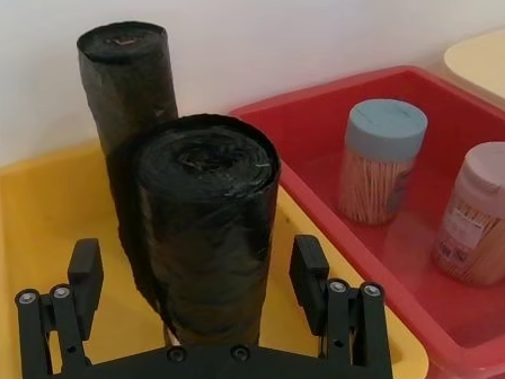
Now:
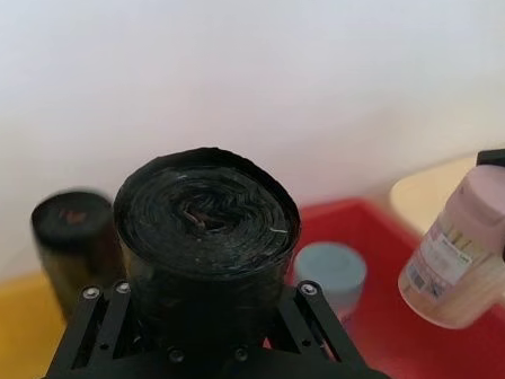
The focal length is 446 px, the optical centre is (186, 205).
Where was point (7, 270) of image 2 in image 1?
[42, 140]
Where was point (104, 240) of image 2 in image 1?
[158, 60]
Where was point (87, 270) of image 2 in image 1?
[142, 91]
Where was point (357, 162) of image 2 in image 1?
[404, 32]
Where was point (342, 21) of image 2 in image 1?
out of view
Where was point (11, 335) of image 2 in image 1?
[50, 210]
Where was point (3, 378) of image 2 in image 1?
[45, 252]
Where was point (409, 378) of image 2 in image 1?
hidden
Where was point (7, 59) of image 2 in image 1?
out of view
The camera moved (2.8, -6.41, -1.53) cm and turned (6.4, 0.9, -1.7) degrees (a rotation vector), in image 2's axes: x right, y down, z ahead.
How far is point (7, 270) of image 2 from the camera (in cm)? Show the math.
In image 1: (42, 140)
Lens distortion: small
Corrected for the turn = (42, 140) rotated by (-6.4, -0.9, 1.7) degrees = (37, 186)
Parallax in y = 186 - 270 = -84 px
Pixels from centre = 186 - 205 = -19 px
Depth = (focal length * move down - pixels from centre * move ahead) / parallax = (446 * (-6.41) - (-19) * (-1.53)) / (-84) = (-2858.86 - 29.07) / (-84) = -2887.93 / (-84) = 34.4 cm
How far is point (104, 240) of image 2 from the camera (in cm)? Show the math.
In image 1: (158, 60)
Lens distortion: small
Corrected for the turn = (158, 60) rotated by (-6.4, -0.9, 1.7) degrees = (155, 112)
Parallax in y = 112 - 240 = -128 px
Pixels from centre = 112 - 205 = -93 px
Depth = (focal length * move down - pixels from centre * move ahead) / parallax = (446 * (-6.41) - (-93) * (-1.53)) / (-128) = (-2858.86 - 142.29) / (-128) = -3001.15 / (-128) = 23.4 cm
